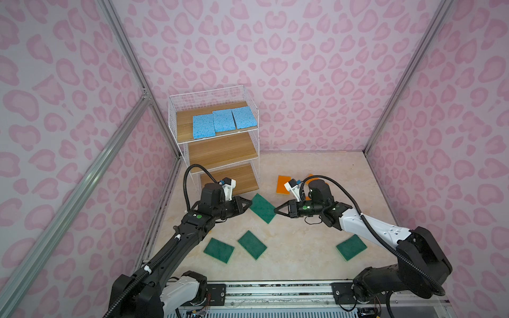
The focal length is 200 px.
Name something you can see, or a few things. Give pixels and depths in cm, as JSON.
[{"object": "aluminium base rail", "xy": [233, 300], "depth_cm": 73.8}]
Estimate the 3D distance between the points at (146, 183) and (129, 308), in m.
0.683
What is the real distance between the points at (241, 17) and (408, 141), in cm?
90.9
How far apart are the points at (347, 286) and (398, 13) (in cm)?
104.7
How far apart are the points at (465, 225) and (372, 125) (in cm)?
63.3
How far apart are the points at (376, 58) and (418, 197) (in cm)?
63.7
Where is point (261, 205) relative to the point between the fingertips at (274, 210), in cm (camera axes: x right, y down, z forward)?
-5.3, -1.8, 0.7
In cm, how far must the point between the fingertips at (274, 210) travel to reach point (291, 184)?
12.4
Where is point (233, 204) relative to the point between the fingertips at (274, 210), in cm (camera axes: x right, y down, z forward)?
-15.0, -3.7, -7.5
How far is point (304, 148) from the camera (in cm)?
125.7
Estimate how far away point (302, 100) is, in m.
1.007
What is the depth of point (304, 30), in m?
0.787
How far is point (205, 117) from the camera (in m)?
0.761
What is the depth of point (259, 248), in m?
0.846
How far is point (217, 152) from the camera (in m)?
0.890
